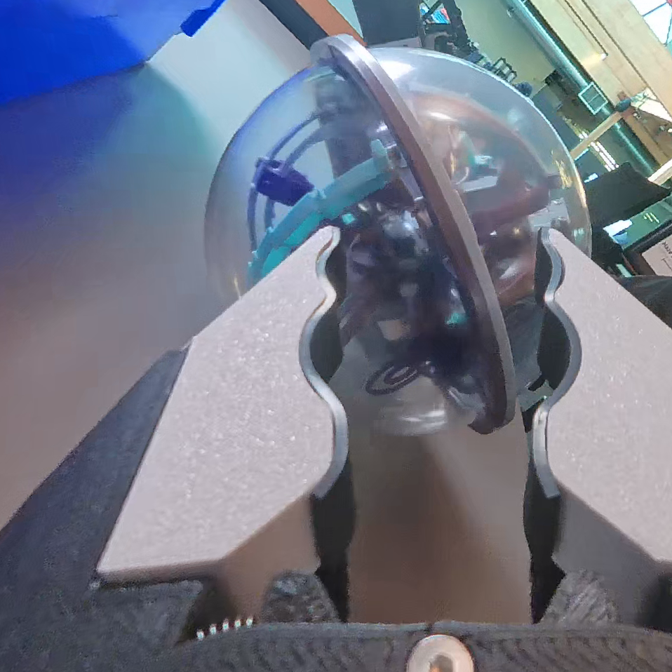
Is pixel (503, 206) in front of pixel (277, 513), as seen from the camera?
nope

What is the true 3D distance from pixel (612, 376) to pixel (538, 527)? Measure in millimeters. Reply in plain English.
Pixel (612, 376) and pixel (538, 527) sit about 26 millimeters from each other.

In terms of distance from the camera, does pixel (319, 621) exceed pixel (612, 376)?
nope

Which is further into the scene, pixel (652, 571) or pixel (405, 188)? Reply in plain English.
Comparing how far pixel (652, 571) and pixel (405, 188) are from the camera, the farther is pixel (405, 188).

